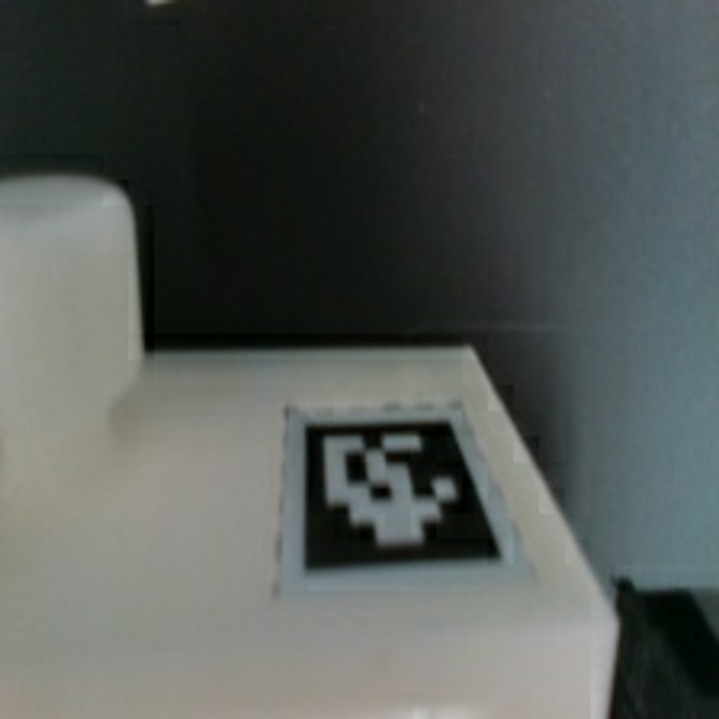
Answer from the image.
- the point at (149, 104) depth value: 3 inches
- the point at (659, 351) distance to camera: 4 inches
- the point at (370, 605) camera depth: 2 inches
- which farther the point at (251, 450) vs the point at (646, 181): The point at (646, 181)
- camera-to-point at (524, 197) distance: 3 inches
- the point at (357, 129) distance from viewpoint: 3 inches
